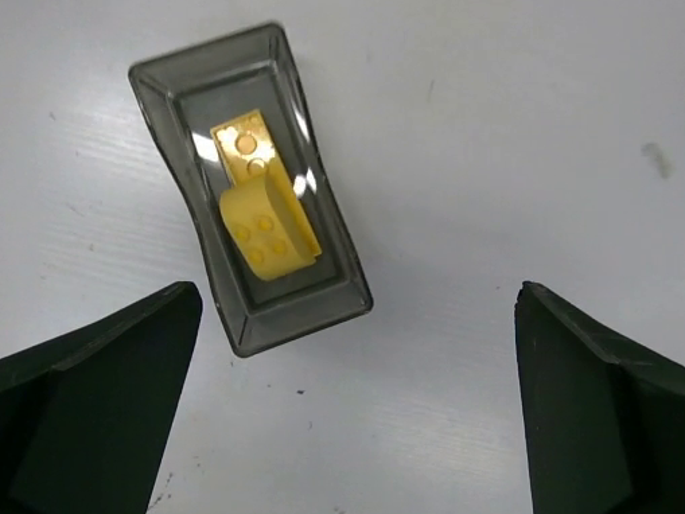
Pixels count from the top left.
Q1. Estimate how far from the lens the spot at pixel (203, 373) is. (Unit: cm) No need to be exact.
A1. Somewhere near 35 cm.

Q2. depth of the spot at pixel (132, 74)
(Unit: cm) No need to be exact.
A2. Somewhere near 26 cm.

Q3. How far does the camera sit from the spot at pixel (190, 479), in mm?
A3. Looks like 361 mm.

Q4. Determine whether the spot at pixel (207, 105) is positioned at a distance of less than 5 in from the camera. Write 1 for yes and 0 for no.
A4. 0

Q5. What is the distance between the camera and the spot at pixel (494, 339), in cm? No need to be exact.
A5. The camera is 37 cm from the spot at pixel (494, 339).

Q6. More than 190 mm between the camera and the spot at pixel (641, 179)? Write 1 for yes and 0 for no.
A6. 1

